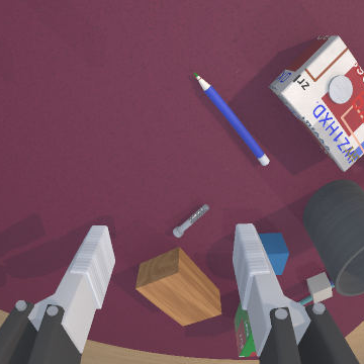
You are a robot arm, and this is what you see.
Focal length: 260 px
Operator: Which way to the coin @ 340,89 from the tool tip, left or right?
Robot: Right
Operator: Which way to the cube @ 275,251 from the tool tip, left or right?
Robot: Right
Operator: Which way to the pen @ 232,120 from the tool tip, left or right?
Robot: Right
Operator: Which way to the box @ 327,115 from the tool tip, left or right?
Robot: Right
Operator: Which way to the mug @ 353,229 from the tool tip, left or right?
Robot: Right
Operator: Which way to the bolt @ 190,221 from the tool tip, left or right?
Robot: Right
